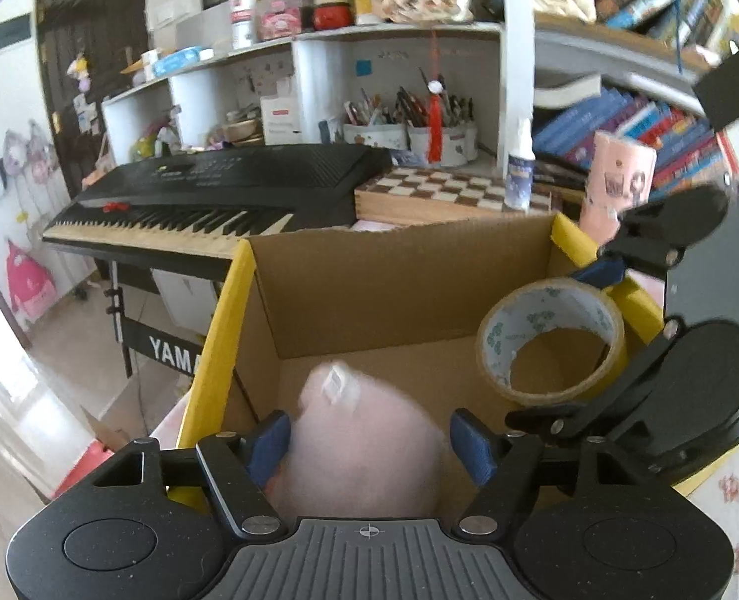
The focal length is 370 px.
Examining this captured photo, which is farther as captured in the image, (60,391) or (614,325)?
(60,391)

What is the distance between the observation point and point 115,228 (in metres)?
0.61

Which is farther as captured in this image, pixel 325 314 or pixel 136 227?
pixel 136 227

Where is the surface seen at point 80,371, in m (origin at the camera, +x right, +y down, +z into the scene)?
(-1.382, 0.311, 1.360)

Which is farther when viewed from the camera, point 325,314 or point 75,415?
point 75,415

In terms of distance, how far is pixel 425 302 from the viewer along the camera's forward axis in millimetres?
287

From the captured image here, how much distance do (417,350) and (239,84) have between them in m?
1.01

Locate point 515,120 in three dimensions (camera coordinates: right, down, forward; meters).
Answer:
(0.217, -0.274, 0.482)

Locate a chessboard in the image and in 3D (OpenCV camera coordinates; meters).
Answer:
(449,192), at (0.108, -0.147, 0.485)

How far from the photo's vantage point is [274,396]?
0.27 metres

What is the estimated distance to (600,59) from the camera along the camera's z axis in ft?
1.67

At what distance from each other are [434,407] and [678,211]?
0.680ft

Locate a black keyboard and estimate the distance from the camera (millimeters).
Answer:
(230,192), 593 millimeters

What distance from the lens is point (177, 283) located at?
117.2 cm

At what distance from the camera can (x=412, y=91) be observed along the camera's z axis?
0.76m

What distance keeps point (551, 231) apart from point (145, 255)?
574 mm

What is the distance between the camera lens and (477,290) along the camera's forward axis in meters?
0.28

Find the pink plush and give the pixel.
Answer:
(364, 441)

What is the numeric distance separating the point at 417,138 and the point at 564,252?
53.9 cm

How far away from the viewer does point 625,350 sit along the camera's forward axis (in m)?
0.15
